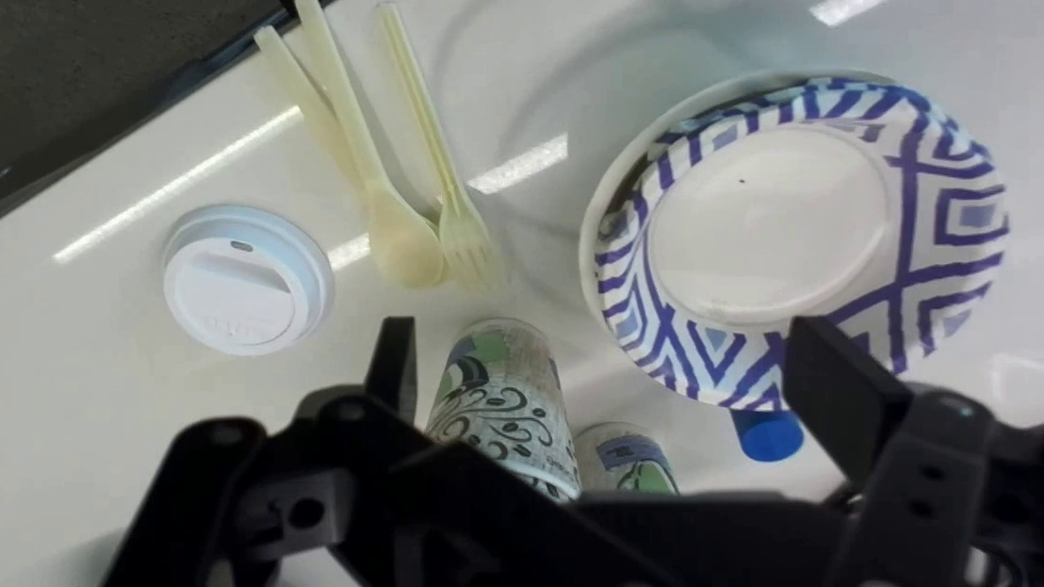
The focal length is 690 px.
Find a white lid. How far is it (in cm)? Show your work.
Location: (248, 281)
Opposite edges: (163, 280), (333, 280)
Span in the image = 333 - 163 = 170 px
True span: about 8.7 cm
Depth = focal length * true span / span in the image = 690 * 8.7 / 170 = 35.3 cm
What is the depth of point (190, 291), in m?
0.364
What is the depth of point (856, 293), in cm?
30.8
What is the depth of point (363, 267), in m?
0.371
